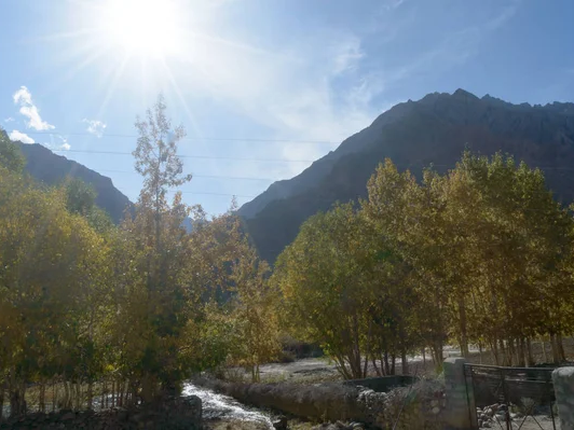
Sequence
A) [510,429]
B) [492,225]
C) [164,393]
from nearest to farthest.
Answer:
[510,429], [164,393], [492,225]

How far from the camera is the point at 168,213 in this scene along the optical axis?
15.2 metres

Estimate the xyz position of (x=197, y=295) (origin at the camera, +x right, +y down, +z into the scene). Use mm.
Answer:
(-2800, 2552, 14966)

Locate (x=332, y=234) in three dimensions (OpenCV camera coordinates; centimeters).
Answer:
(222, 94, 2276)

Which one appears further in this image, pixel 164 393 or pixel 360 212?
pixel 360 212

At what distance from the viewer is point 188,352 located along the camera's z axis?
47.7 feet

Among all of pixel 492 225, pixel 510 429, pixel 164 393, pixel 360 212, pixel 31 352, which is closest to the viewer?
pixel 510 429

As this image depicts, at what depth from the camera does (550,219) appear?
21160 mm

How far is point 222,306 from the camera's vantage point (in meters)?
16.1

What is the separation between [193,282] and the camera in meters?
14.9

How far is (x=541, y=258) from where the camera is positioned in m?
20.0

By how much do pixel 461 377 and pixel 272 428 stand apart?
8.86 m

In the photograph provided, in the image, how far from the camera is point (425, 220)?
62.7 feet

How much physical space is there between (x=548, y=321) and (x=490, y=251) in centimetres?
433

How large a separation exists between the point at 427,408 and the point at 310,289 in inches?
368

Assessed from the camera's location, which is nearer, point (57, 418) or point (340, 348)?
point (57, 418)

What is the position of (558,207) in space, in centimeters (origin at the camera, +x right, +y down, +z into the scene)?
(1272, -35, 2180)

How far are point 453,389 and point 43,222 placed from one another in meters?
11.4

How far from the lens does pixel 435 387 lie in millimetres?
12574

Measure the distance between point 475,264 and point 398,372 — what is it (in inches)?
366

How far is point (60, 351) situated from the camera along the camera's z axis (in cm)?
1271

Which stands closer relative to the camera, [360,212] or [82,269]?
[82,269]

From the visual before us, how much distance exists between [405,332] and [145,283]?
12340mm
